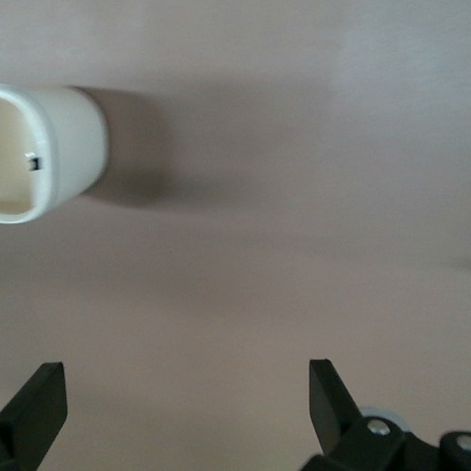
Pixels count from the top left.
[request] to reach the trash can at [68, 145] the gripper should move how much each direction in its frame
A) right: 137 mm, down: 89 mm and forward: 260 mm
B) left: 137 mm, up: 89 mm and forward: 260 mm
C) right: 137 mm, up: 89 mm and forward: 260 mm
D) left: 137 mm, down: 89 mm and forward: 260 mm
[reply] B)
